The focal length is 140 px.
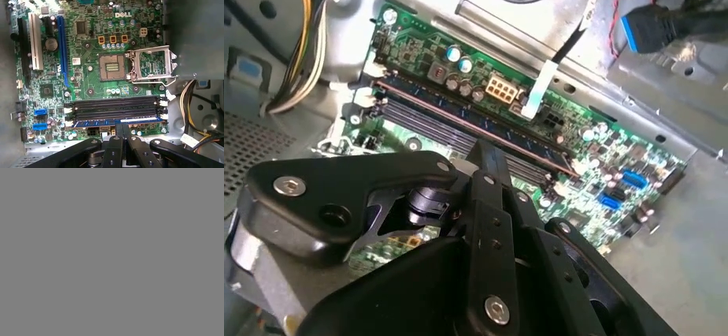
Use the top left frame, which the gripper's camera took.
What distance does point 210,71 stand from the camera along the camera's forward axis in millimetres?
135

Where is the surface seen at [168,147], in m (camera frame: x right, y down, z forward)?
(0.041, 0.044, 0.098)

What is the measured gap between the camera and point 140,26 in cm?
22.2

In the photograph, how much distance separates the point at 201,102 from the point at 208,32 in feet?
0.48

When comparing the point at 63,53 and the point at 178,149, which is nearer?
the point at 178,149

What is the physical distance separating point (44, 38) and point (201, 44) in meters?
0.22

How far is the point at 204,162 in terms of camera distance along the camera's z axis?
8.0 centimetres

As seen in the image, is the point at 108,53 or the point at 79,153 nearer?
the point at 79,153

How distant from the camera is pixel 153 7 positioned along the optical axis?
0.22m

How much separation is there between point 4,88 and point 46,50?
0.271ft

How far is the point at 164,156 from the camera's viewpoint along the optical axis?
0.10 metres

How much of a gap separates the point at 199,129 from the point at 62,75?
0.839 feet

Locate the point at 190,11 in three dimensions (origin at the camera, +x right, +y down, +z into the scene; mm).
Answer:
(93, -87, 162)

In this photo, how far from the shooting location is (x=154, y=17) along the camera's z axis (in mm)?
222

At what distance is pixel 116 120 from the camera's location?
21.5cm

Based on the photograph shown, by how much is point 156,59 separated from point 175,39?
4.0 cm

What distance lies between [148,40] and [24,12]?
0.20 m

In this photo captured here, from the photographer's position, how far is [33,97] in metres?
0.23

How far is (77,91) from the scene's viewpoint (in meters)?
0.23

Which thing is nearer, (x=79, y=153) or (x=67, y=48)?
(x=79, y=153)

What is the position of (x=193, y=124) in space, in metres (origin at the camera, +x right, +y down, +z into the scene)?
(0.135, 0.065, 0.228)
